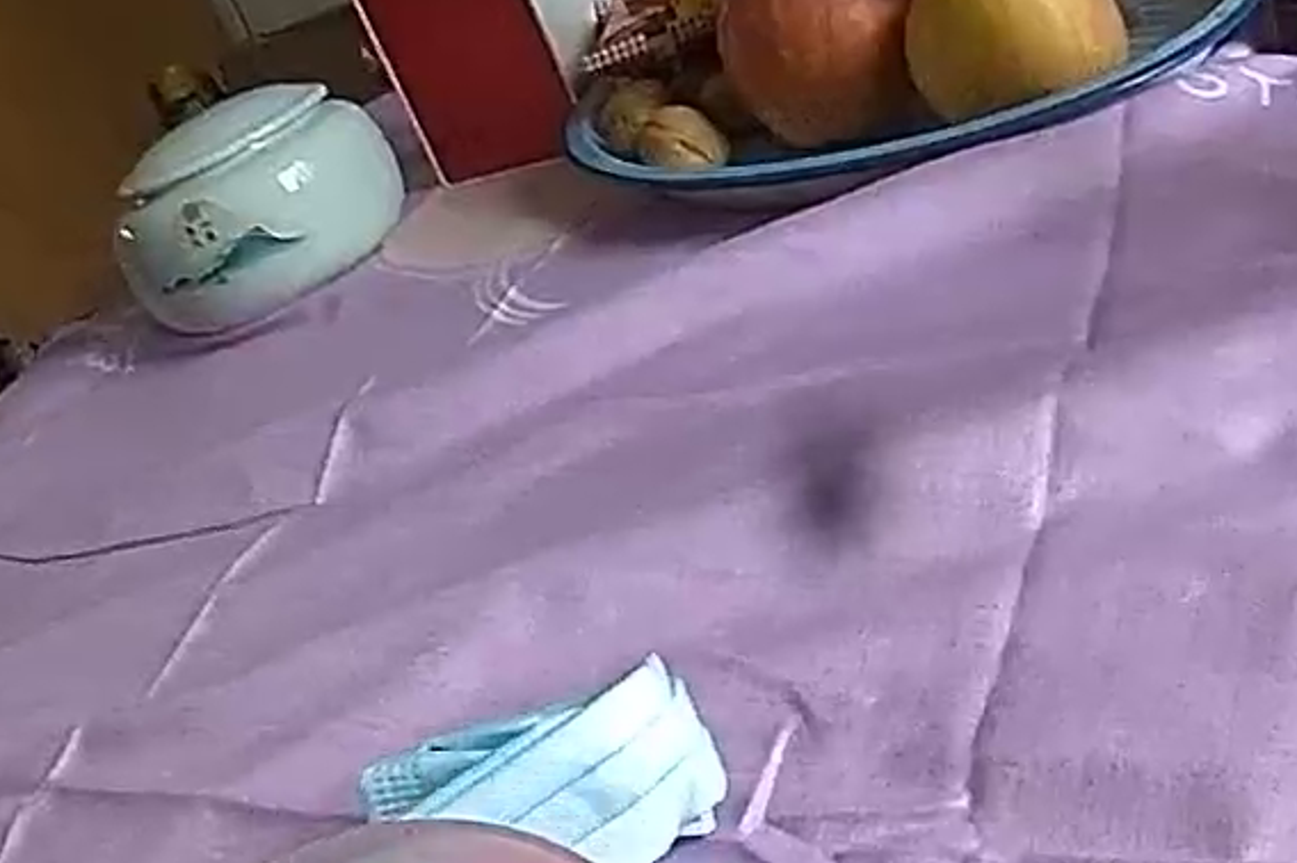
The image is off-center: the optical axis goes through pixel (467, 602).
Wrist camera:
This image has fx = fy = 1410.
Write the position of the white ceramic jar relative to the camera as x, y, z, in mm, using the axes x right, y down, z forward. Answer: [-92, -192, 593]
